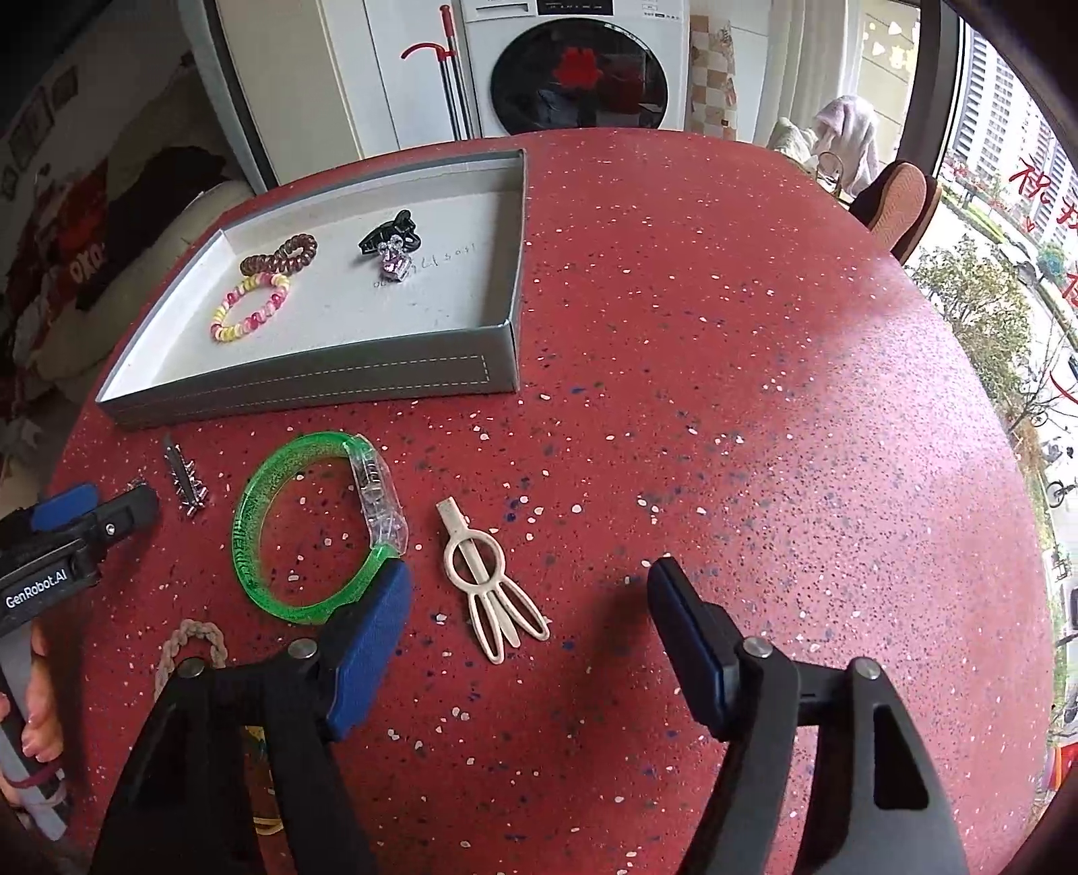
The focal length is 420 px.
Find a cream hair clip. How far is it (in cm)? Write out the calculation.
Position in the image: (489, 582)
Edges: (444, 499), (519, 645)
Size in pixels = √((519 - 444)² + (645 - 499)²) = 164 px
Physical size ≈ 5.3 cm
Distance = focal length × physical size / size in pixels = 420 × 5.3 / 164 = 13.6 cm
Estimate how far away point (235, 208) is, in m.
0.391
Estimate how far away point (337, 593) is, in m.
0.121
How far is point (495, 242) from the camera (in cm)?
22.1
